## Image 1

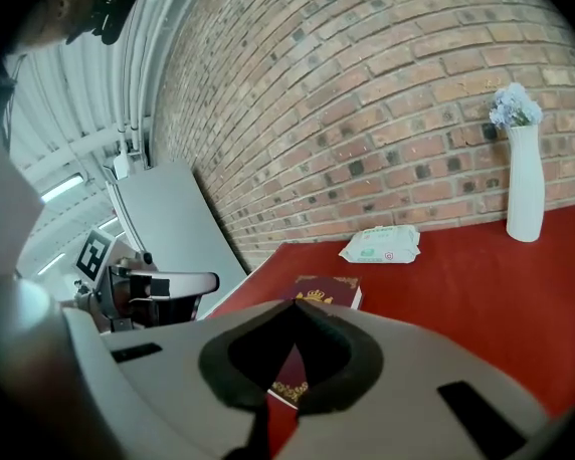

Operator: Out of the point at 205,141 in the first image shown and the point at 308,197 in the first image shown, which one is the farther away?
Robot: the point at 205,141 in the first image shown
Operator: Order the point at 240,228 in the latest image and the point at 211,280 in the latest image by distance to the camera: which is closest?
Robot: the point at 211,280 in the latest image
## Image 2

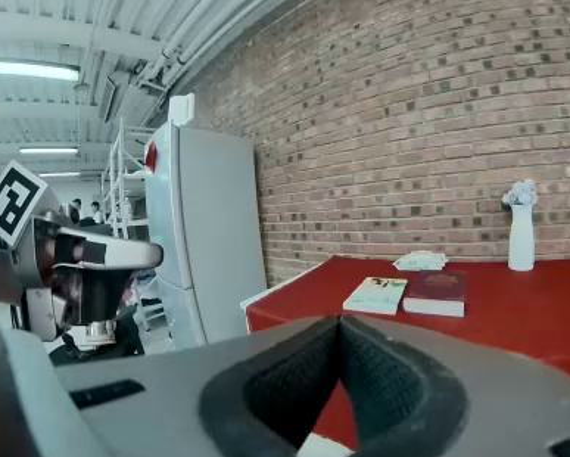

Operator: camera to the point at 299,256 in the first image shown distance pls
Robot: approximately 576 mm
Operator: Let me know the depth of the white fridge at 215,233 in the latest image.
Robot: approximately 1242 mm
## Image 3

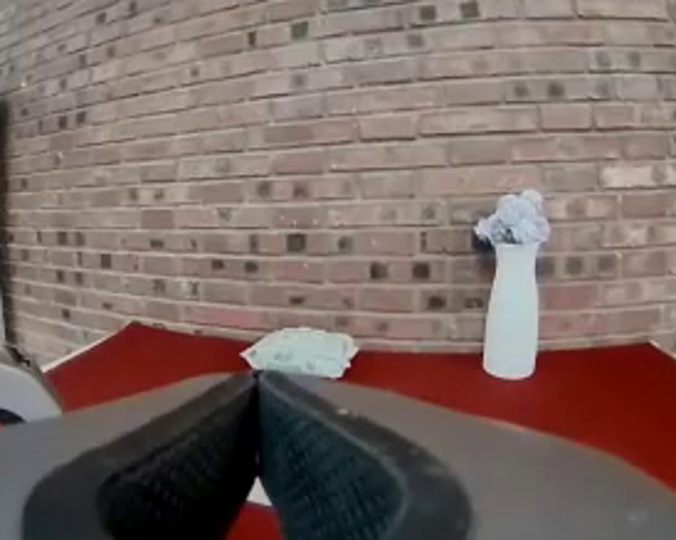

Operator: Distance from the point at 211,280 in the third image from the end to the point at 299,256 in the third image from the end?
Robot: approximately 432 mm
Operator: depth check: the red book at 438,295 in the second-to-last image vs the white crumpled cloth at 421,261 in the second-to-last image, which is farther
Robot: the white crumpled cloth
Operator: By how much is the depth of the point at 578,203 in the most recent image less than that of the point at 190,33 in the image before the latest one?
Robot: 863 mm
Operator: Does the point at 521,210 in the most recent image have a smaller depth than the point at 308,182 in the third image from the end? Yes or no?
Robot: no
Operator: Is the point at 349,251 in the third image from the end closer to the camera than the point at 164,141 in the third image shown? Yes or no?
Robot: yes
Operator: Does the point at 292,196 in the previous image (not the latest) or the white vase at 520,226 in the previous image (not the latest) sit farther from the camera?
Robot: the point at 292,196 in the previous image (not the latest)
